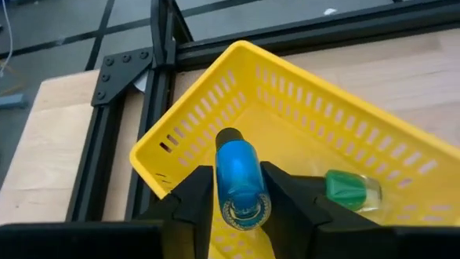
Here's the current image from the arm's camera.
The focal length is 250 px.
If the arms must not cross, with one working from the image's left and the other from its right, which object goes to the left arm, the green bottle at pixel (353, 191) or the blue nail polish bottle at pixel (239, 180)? the blue nail polish bottle
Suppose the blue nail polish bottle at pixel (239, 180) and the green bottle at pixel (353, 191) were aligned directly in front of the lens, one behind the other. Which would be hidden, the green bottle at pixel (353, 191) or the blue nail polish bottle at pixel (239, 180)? the green bottle
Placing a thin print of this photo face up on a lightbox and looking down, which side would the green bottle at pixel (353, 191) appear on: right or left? right
